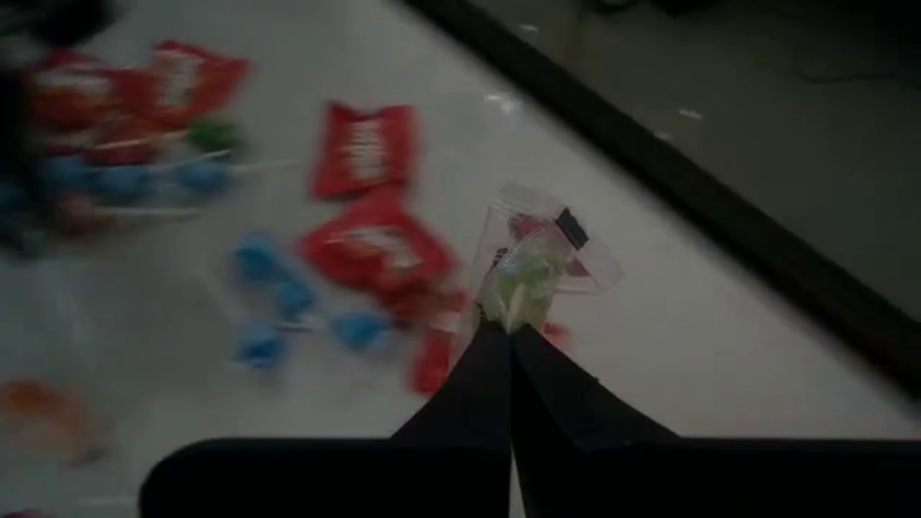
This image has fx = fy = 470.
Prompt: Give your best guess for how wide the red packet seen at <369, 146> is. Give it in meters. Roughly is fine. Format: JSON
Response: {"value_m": 0.07}

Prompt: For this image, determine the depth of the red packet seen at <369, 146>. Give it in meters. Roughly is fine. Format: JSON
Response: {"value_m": 0.33}

